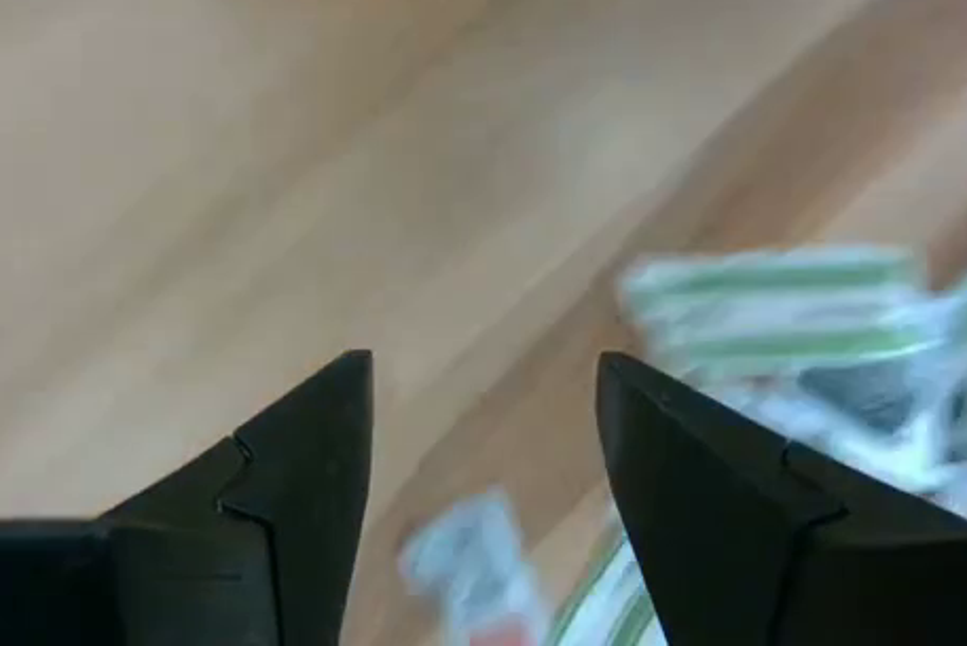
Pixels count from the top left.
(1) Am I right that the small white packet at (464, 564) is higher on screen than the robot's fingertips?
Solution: no
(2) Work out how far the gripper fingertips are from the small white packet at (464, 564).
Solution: 10 centimeters
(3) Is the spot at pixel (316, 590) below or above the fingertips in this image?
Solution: below
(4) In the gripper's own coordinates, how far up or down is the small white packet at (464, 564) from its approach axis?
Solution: down 9 centimeters
